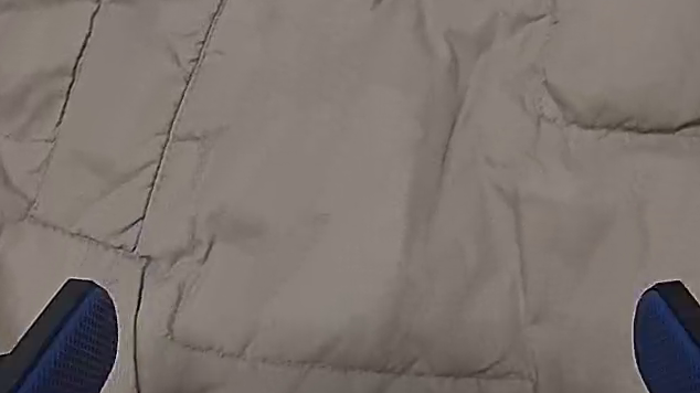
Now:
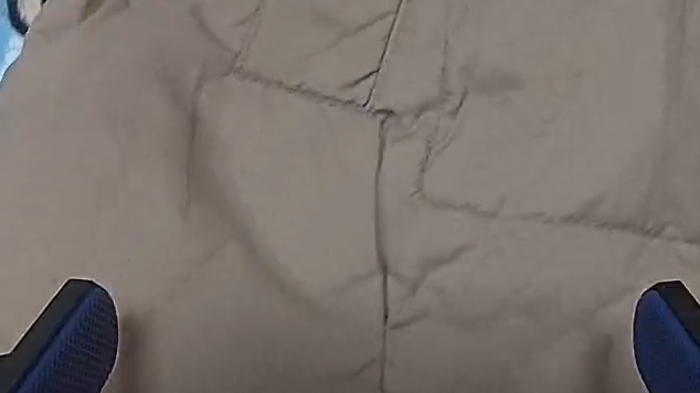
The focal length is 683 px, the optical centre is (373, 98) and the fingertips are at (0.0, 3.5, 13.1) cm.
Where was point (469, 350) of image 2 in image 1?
out of view
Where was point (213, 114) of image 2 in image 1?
[9, 259]
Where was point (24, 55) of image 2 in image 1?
out of view
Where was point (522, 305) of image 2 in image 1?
out of view
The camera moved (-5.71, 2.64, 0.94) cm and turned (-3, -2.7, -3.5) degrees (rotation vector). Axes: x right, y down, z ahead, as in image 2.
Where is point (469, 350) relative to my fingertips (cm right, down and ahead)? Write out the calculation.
Same point in image 1: out of view, so can't triangulate
Depth by eye ≈ 14.0 cm
Right of the camera ≈ 2.1 cm
Down from the camera ≈ 5.5 cm
From the fingertips = (right, down, depth) − fingertips = (2.1, 5.5, 14.0) − (0.0, 3.5, 13.1) = (2.1, 2.0, 0.9) cm
If I closed now, would that point be between the fingertips? no
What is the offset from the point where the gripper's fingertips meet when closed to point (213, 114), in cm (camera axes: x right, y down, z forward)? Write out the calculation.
Same point in image 1: (9, 259)
Lens distortion: too large to triangulate
Depth by eye ≈ 16.4 cm
Right of the camera = (x − centre x) × depth / focal length = (213 − 373) × 16.4 / 683 = -3.8 cm
Down from the camera = (y − centre y) × depth / focal length = (114 − 98) × 16.4 / 683 = 0.4 cm
From the fingertips = (right, down, depth) − fingertips = (-3.8, 0.4, 16.4) − (0.0, 3.5, 13.1) = (-3.8, -3.1, 3.3) cm
If I closed now, would that point be between the fingertips? no
